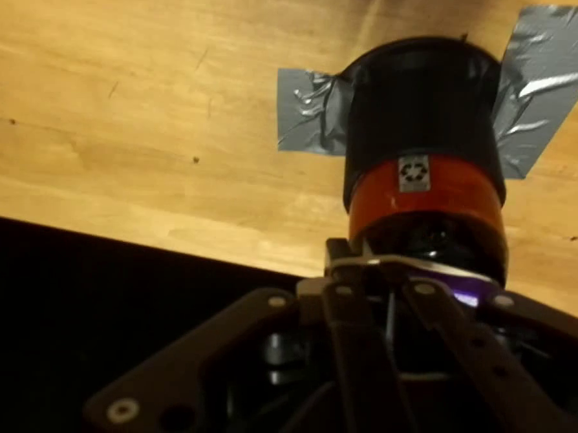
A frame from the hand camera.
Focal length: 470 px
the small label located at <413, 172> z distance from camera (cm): 21.5
